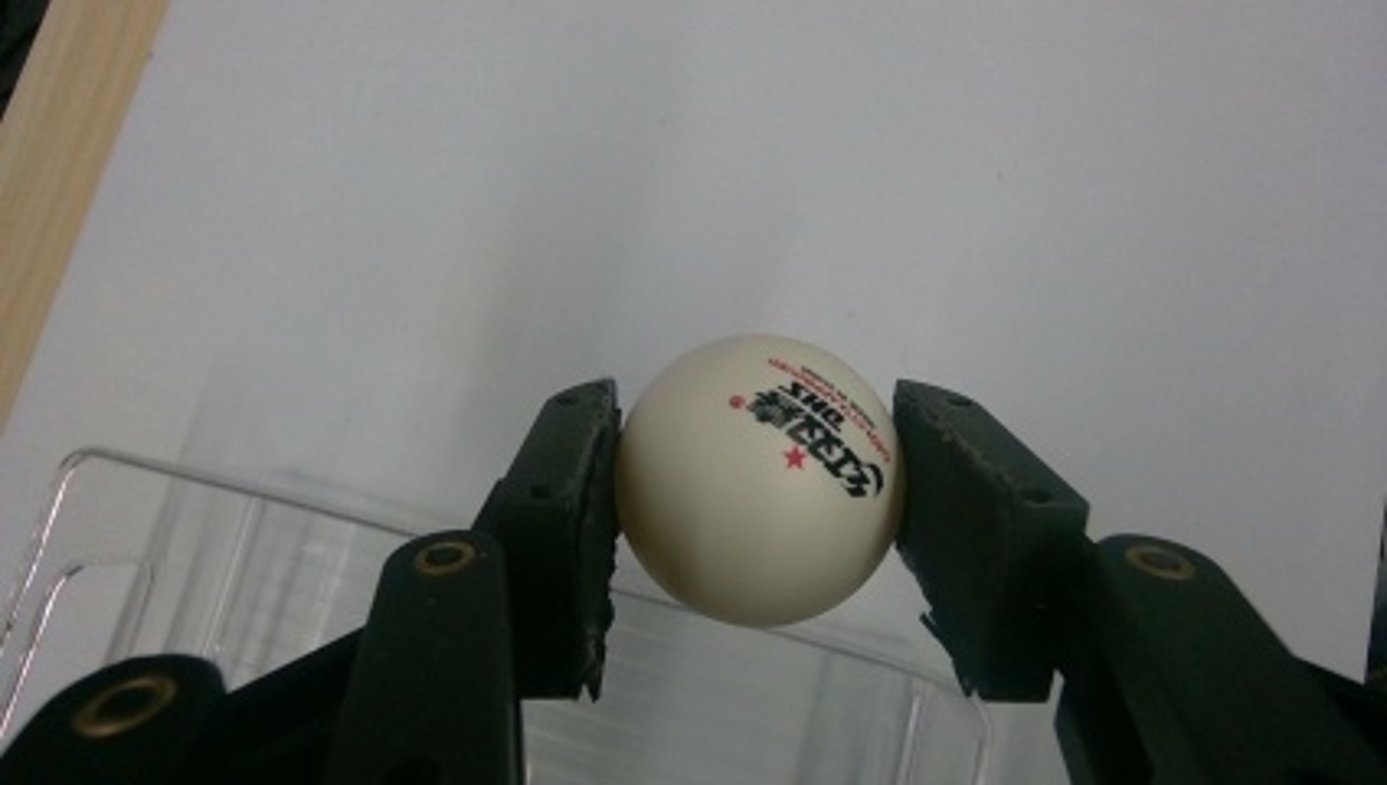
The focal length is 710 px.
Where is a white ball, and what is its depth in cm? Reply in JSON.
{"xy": [757, 449], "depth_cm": 7.3}
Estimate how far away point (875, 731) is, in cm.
23.3
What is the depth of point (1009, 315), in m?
0.249
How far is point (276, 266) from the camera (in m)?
0.301
